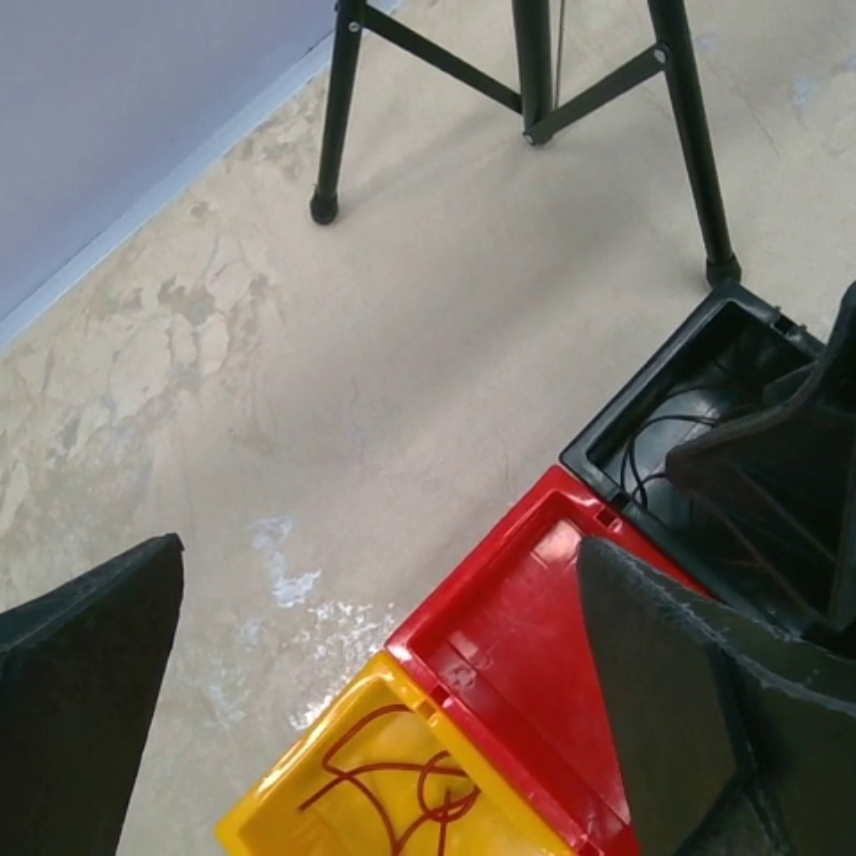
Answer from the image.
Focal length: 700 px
Query: fingers to the yellow bin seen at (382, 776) how far
Result: 292 mm
Query: Does the red tray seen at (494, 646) sit on the left-hand side of the gripper in this picture? Reply YES or NO.
Result: NO
Query: how far ahead of the gripper tips is the red tray along its axis
Result: 90 mm
